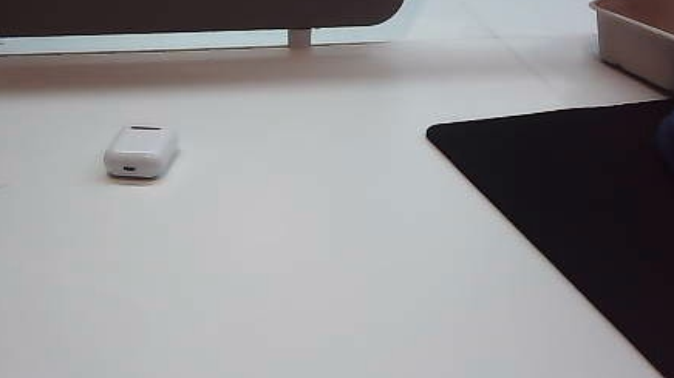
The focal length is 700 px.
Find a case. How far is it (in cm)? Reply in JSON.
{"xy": [138, 151], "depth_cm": 47.2}
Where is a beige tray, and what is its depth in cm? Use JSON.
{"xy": [673, 37], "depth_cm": 54.9}
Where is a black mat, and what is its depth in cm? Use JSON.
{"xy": [616, 246], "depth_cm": 39.5}
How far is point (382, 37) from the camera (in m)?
0.729
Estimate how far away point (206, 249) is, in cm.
40.3
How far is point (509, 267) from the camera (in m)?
0.383
